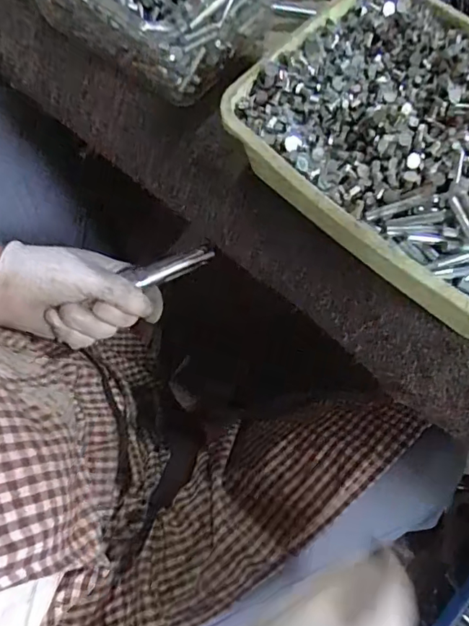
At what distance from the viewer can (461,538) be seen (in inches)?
24.21

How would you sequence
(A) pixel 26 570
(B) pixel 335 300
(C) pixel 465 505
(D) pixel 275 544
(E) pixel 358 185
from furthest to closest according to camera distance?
(C) pixel 465 505 → (D) pixel 275 544 → (B) pixel 335 300 → (E) pixel 358 185 → (A) pixel 26 570

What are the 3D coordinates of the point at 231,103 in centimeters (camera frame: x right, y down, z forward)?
(0.2, -10.8, 28.3)

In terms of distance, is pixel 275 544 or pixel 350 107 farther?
pixel 275 544

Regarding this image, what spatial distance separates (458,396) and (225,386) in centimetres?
58.7

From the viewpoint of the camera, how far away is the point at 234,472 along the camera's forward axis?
1.298ft

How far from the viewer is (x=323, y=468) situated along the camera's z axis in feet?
1.22

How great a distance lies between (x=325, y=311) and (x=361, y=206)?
7.2cm

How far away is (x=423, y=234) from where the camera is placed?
23.1 cm

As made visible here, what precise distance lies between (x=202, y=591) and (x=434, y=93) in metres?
0.35

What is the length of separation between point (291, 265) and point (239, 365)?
511mm

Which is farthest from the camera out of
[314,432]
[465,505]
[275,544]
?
[465,505]

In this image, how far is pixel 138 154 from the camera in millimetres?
373

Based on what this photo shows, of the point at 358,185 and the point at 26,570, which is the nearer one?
the point at 26,570

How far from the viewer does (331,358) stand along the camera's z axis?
75.1 centimetres

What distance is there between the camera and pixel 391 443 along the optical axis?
36.4cm

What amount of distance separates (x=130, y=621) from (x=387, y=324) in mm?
277

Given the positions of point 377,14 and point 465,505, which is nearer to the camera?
point 377,14

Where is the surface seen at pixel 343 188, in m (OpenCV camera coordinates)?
(0.056, -0.059, 0.248)

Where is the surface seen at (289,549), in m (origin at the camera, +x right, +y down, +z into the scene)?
(0.043, 0.183, 0.353)

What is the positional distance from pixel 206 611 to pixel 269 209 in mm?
294

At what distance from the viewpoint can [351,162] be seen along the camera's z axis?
9.93 inches

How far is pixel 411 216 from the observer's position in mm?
234
